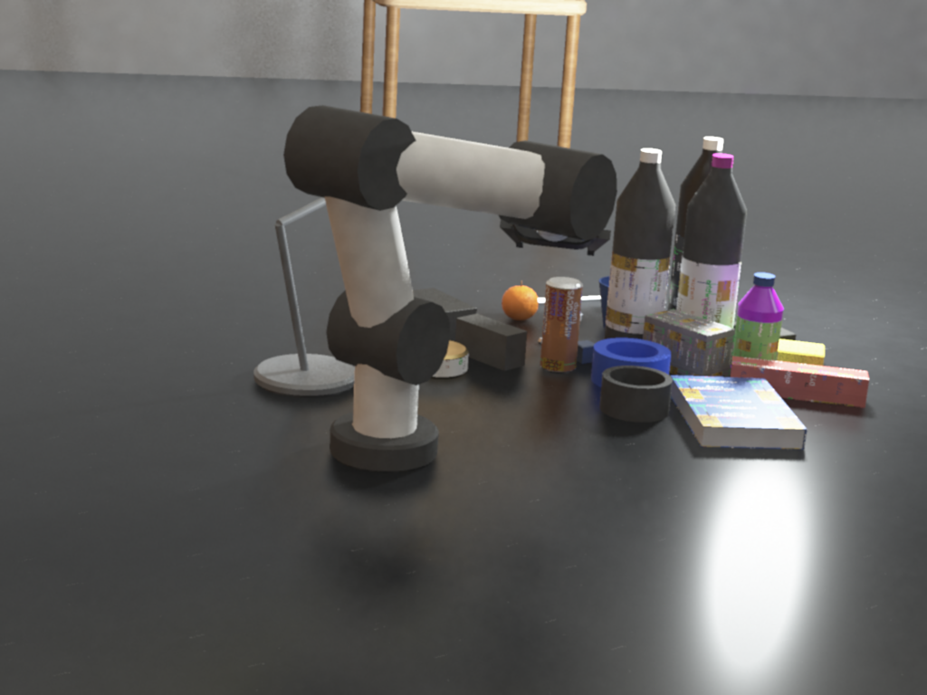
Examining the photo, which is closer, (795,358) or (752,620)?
(752,620)

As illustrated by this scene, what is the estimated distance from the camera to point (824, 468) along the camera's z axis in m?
1.775

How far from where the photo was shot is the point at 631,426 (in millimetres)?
1878

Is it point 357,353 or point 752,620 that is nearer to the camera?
point 752,620

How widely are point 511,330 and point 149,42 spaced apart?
3219 mm

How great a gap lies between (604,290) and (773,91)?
3369mm

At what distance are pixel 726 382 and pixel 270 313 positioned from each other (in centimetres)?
74.5

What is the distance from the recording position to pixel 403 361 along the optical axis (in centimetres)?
164.0

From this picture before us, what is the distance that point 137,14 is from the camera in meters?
4.868

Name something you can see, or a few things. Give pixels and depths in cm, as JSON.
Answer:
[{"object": "block", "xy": [492, 341], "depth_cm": 207.8}, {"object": "box", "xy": [692, 343], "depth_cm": 206.0}]

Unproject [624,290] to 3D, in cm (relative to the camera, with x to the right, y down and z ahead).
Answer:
(24.2, -8.5, 213.5)

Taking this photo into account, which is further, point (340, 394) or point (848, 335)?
point (848, 335)

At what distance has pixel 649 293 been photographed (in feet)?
6.988

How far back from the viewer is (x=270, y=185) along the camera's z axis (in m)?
3.235

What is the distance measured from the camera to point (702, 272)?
6.929 ft

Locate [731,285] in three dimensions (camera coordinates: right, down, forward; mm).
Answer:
(401, -93, 2125)

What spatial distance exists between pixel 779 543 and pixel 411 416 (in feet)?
1.492

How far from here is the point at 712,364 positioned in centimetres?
206.4
